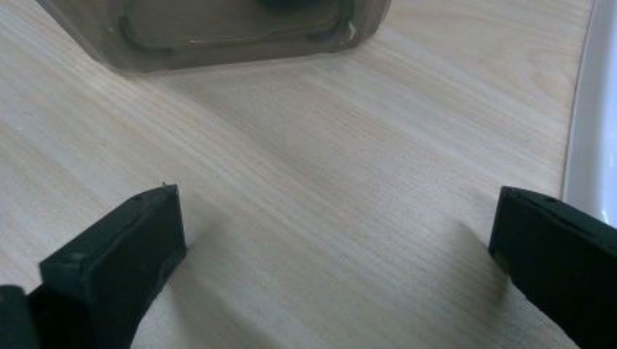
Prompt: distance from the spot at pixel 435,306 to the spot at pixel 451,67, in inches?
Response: 3.8 in.

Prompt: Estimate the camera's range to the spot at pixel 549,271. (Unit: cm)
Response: 6.7 cm.

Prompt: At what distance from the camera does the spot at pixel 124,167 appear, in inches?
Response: 4.4 in.

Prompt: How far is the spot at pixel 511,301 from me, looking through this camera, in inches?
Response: 3.6 in.

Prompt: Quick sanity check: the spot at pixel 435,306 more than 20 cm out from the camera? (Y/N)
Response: N.

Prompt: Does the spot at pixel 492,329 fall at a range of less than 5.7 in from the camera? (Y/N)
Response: Y.

